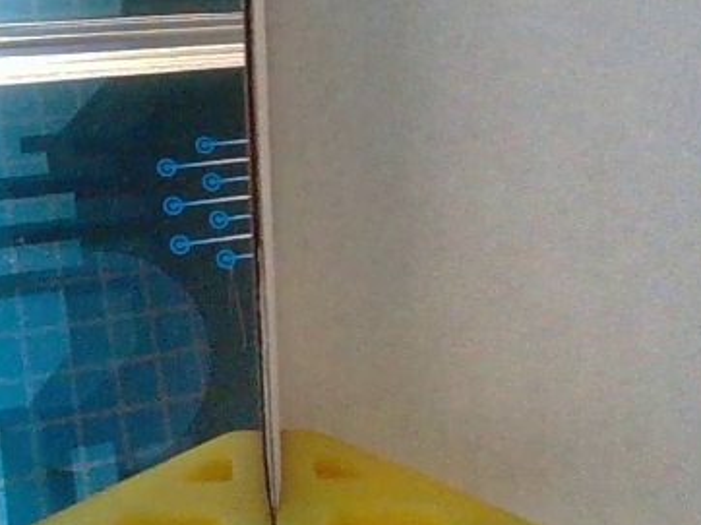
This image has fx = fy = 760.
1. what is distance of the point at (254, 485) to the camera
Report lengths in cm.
7.8 cm
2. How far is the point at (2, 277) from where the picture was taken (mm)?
607 mm
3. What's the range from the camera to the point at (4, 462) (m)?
0.579 m
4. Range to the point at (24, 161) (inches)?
25.0 in
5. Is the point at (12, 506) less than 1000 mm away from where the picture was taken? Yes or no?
yes
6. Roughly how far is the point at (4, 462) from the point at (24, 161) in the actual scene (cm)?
25.0 cm
